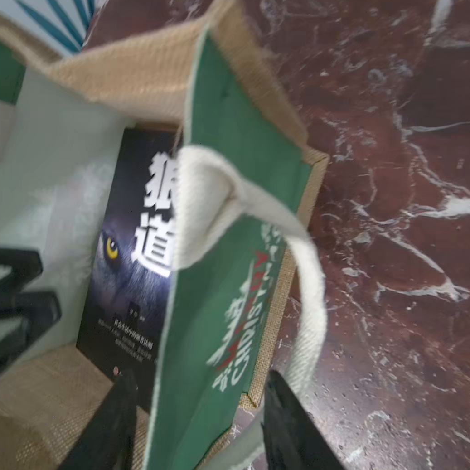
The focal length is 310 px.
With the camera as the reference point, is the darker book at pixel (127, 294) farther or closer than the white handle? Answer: farther
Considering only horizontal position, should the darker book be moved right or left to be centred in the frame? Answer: right
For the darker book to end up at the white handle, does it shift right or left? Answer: right
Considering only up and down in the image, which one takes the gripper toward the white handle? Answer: up
